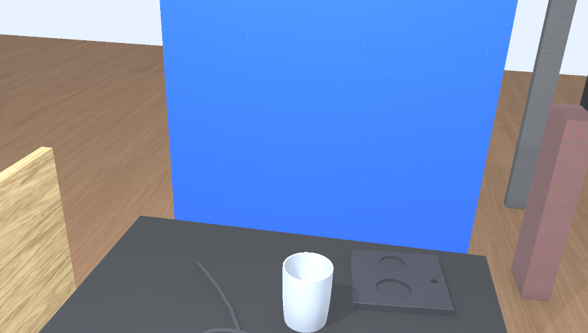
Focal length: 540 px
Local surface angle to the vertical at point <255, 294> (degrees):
90
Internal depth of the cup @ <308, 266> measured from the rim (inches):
3
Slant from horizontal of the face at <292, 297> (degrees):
88
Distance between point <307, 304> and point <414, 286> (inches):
7
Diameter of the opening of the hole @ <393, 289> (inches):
2
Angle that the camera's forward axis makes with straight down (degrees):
65
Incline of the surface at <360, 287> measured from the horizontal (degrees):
0
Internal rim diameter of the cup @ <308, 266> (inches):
2
